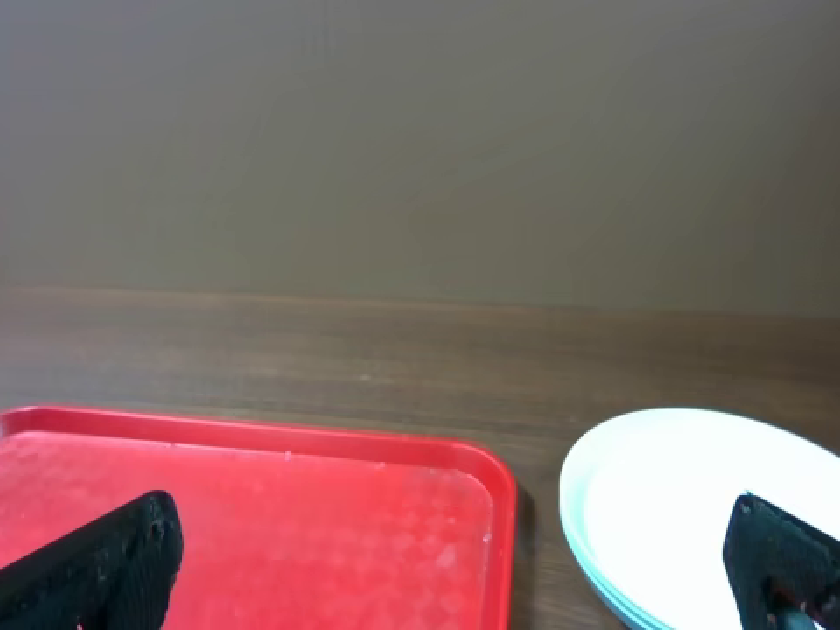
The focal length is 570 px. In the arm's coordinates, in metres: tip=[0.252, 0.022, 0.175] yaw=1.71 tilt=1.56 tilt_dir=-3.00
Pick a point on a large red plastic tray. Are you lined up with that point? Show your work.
Large red plastic tray: at (347, 524)
Spot straight below the gripper: below the picture
Gap right in the picture ≈ -0.067 m
Gap up in the picture ≈ 0.183 m
Picture right, in the arm's axes = (cos(yaw), sin(yaw)) = (cos(1.71), sin(1.71)) = (-0.139, 0.990)
Picture up, in the arm's axes = (-sin(yaw), cos(yaw)) = (-0.990, -0.139)
Move = gap right · picture right + gap up · picture up = -0.067 · (-0.139, 0.990) + 0.183 · (-0.990, -0.139) = (-0.172, -0.092) m
Target = tip + move = (0.252, 0.022) + (-0.172, -0.092) = (0.080, -0.070) m
Distance to move = √((-0.172)² + (-0.092)²) = 0.195 m
Lined up (within 0.02 m)? 0.195 ≥ 0.02, so no
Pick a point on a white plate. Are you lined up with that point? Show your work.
White plate: at (662, 466)
Spot straight below the gripper: below the picture
Gap right in the picture ≈ 0.134 m
Gap up in the picture ≈ 0.226 m
Picture right, in the arm's axes = (cos(yaw), sin(yaw)) = (cos(1.71), sin(1.71)) = (-0.139, 0.990)
Picture up, in the arm's axes = (-sin(yaw), cos(yaw)) = (-0.990, -0.139)
Move = gap right · picture right + gap up · picture up = 0.134 · (-0.139, 0.990) + 0.226 · (-0.990, -0.139) = (-0.242, 0.101) m
Target = tip + move = (0.252, 0.022) + (-0.242, 0.101) = (0.010, 0.123) m
Distance to move = √((-0.242)² + 0.101²) = 0.262 m
Lined up (within 0.02 m)? 0.262 ≥ 0.02, so no
